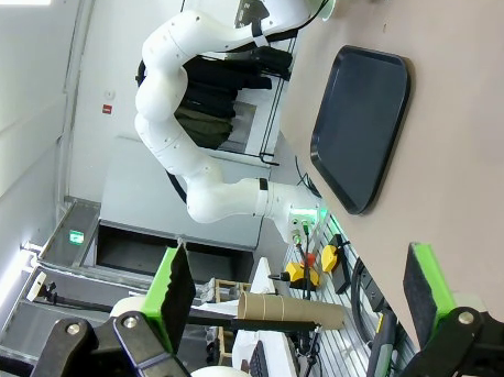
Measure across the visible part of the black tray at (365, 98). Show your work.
True size ≈ 26.6 cm
Edge pixels: (336, 196), (379, 51)
Size in pixels = √((379 − 336)² + (196 − 51)²) = 151 px
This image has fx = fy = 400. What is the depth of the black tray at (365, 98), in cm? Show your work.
Depth = focal length × true size ÷ size in pixels = 400 × 26.6 ÷ 151 = 70.5 cm
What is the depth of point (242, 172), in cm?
469.7
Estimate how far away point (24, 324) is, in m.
2.82
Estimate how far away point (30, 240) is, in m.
3.43
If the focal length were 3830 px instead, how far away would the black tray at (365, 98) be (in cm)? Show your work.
Depth = focal length × true size ÷ size in pixels = 3830 × 26.6 ÷ 151 = 674.7 cm
